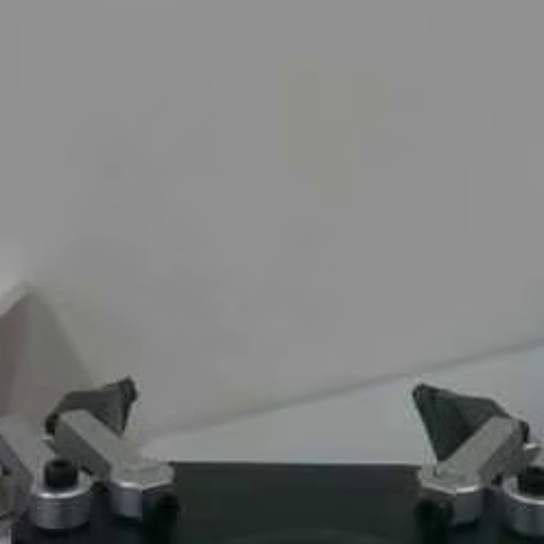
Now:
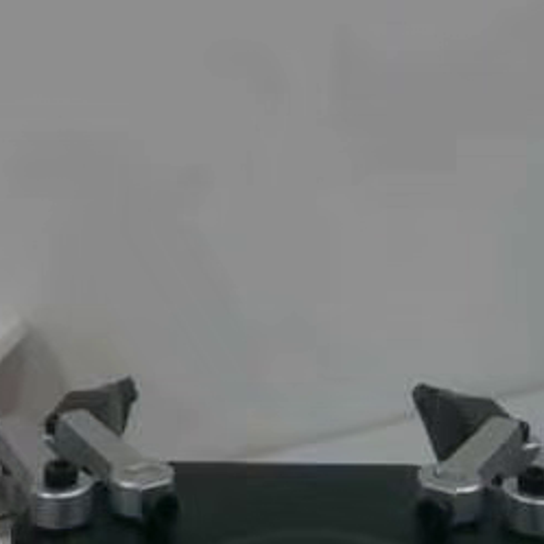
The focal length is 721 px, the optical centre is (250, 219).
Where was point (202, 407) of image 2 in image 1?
[201, 365]
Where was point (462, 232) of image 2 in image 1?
[461, 188]
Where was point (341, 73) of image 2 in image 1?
[339, 26]
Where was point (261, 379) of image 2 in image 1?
[260, 337]
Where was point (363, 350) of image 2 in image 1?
[362, 307]
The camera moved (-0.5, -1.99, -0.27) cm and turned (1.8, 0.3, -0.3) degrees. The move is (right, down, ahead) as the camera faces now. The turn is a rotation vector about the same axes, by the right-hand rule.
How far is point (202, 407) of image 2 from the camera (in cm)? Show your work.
In image 1: (201, 365)
Lens distortion: small
Corrected for the turn = (201, 365) rotated by (-1.8, -0.3, 0.3) degrees = (196, 389)
Parallax in y = 389 − 407 = -18 px
Pixels from centre = 389 − 219 = 170 px
Depth = (focal length × move down − pixels from centre × move ahead) / parallax = (721 × (-1.99) − 170 × (-0.27)) / (-18) = (-1434.79 − (-45.9)) / (-18) = -1388.89 / (-18) = 77.2 cm
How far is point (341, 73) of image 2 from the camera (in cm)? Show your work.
In image 1: (339, 26)
Lens distortion: small
Corrected for the turn = (339, 26) rotated by (-1.8, -0.3, 0.3) degrees = (335, 51)
Parallax in y = 51 − 73 = -22 px
Pixels from centre = 51 − 219 = -168 px
Depth = (focal length × move down − pixels from centre × move ahead) / parallax = (721 × (-1.99) − (-168) × (-0.27)) / (-22) = (-1434.79 − 45.36) / (-22) = -1480.15 / (-22) = 67.3 cm
